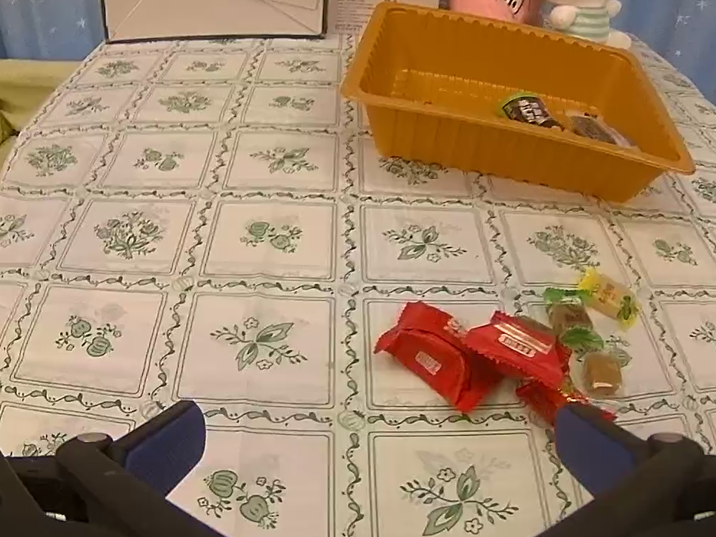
<question>How about the darker snack packet at x=424, y=338, does it exceed 60 mm across?</question>
<answer>No.</answer>
<question>What's the span of the darker snack packet at x=424, y=338 along its longest direction? (Unit: mm) Number only.</question>
<answer>59</answer>
<question>Measure the straight-line distance from the orange tray at x=432, y=76 to the darker snack packet at x=424, y=338. (Unit: mm) Number only.</question>
<answer>338</answer>
<question>The darker snack packet at x=424, y=338 or the orange tray: which one is nearer the camera?</question>
<answer>darker snack packet</answer>
